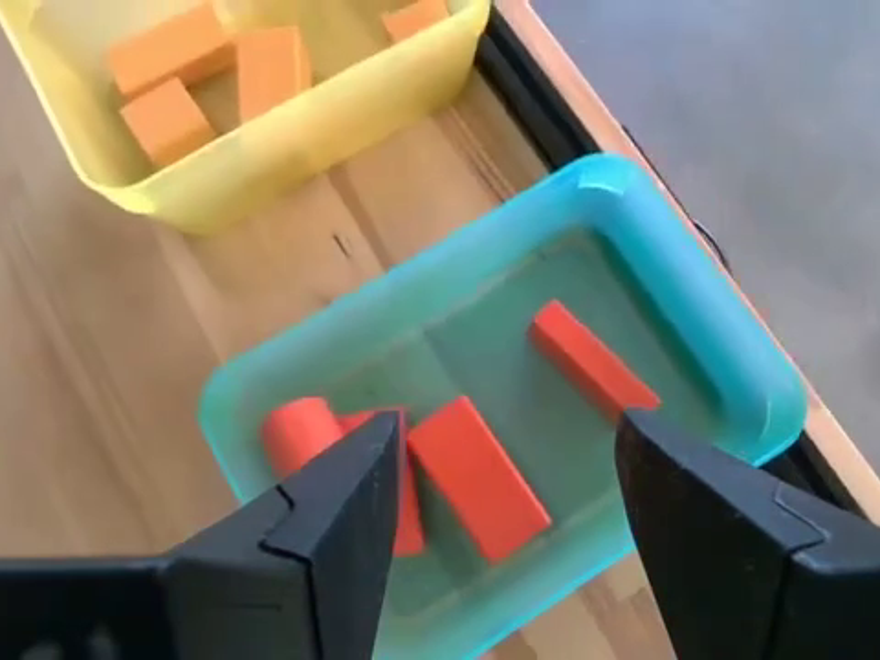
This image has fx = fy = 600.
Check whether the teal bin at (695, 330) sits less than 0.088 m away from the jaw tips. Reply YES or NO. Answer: NO
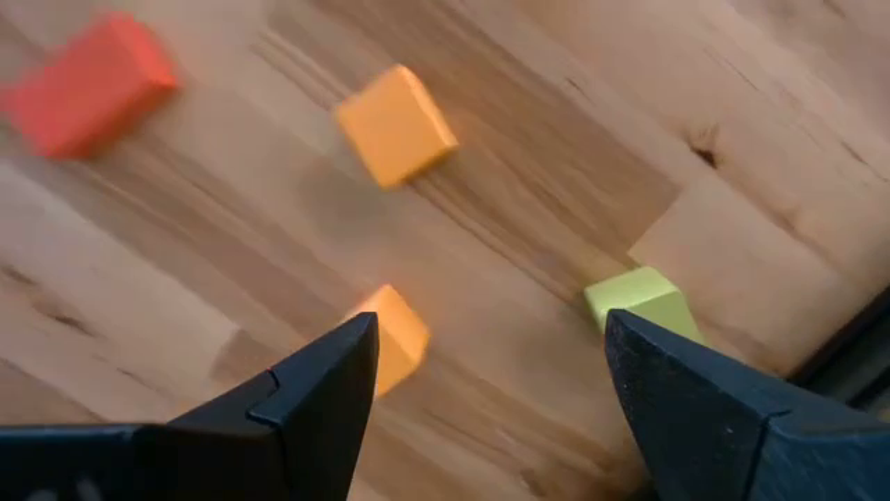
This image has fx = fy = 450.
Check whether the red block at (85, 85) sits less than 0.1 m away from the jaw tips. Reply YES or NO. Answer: NO
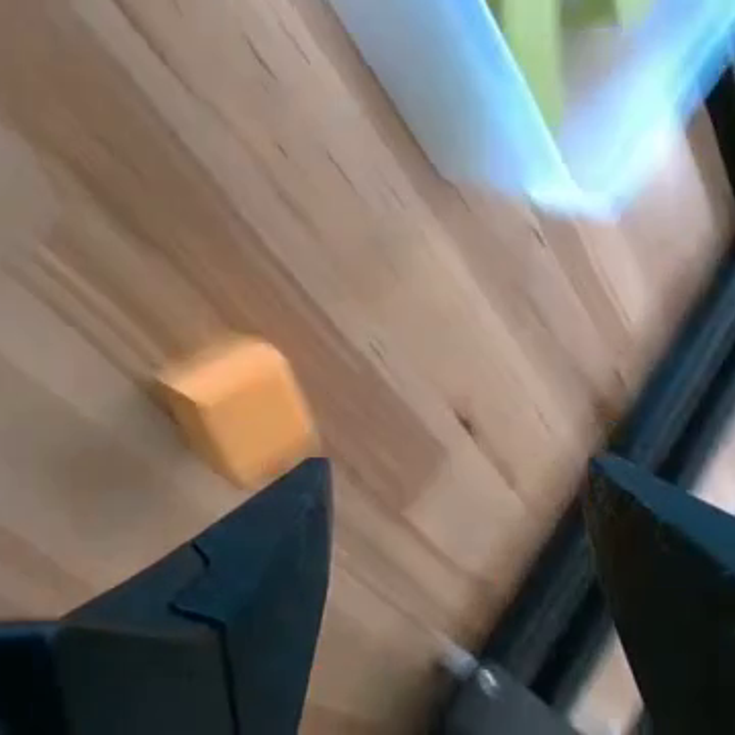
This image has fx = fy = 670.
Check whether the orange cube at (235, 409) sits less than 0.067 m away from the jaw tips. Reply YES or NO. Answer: NO
